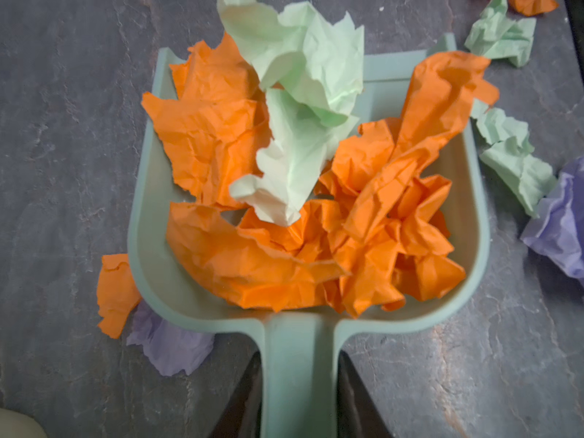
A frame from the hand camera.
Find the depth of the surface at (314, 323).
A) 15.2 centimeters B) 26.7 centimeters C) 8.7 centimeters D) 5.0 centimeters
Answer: C) 8.7 centimeters
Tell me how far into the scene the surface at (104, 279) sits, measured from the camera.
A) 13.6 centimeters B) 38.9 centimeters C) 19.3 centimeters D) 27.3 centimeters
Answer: C) 19.3 centimeters
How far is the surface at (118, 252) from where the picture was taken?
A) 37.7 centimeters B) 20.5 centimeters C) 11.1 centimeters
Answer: B) 20.5 centimeters
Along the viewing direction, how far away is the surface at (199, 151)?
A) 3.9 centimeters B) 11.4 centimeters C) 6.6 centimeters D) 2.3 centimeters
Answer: B) 11.4 centimeters
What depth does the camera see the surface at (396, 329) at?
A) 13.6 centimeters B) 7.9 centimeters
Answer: B) 7.9 centimeters
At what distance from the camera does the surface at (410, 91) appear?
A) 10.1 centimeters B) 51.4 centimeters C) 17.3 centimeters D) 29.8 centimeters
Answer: A) 10.1 centimeters
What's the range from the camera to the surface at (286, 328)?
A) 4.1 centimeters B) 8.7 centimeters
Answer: B) 8.7 centimeters
